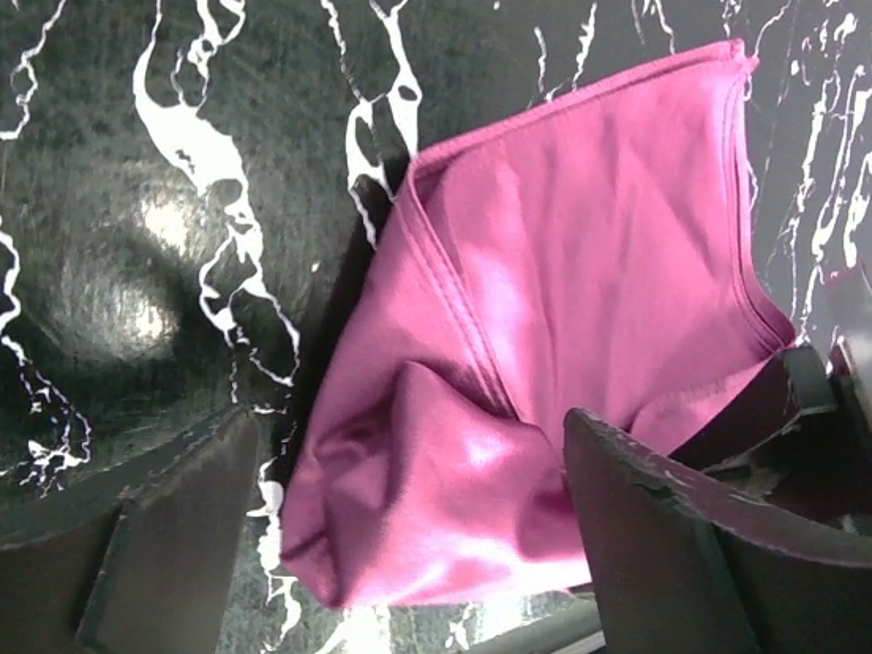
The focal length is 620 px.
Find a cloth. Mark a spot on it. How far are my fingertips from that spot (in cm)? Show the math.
Where the fingertips would meet: pixel (414, 422), depth ~ 14.9 cm
Cloth: pixel (563, 266), depth ~ 22.7 cm
Ahead = object depth - fingertip depth = 22.7 - 14.9 = 7.8 cm
Right of the fingertips ~ 5.4 cm
Down from the fingertips ~ -4.7 cm
Straight-line distance = sqrt(ahead**2 + right**2 + down**2) = sqrt(7.8**2 + 5.4**2 + (-4.7)**2) = 10.6 cm
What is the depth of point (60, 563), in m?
0.065
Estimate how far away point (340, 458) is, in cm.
17.3
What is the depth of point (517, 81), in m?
0.201
